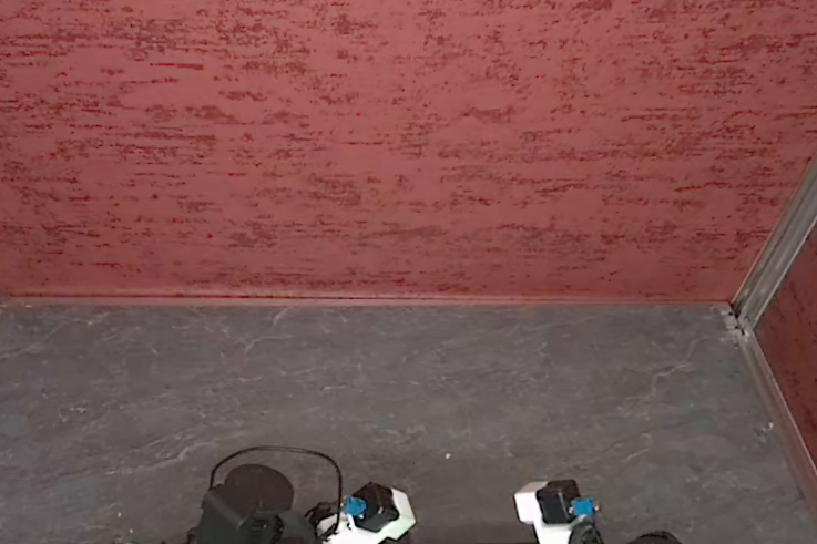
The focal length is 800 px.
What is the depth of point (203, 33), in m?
0.935
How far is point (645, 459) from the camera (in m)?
1.066
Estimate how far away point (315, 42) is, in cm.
94.3
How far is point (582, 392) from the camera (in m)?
1.135
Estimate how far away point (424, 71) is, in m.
0.968
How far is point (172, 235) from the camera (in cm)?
117.5
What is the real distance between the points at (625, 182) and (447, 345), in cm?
33.2
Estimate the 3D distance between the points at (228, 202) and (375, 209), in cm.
20.6
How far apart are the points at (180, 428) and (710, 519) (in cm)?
69.3
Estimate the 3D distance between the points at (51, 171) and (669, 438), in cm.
91.0
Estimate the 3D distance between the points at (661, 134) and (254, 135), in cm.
52.9
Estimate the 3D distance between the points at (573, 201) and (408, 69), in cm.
31.7
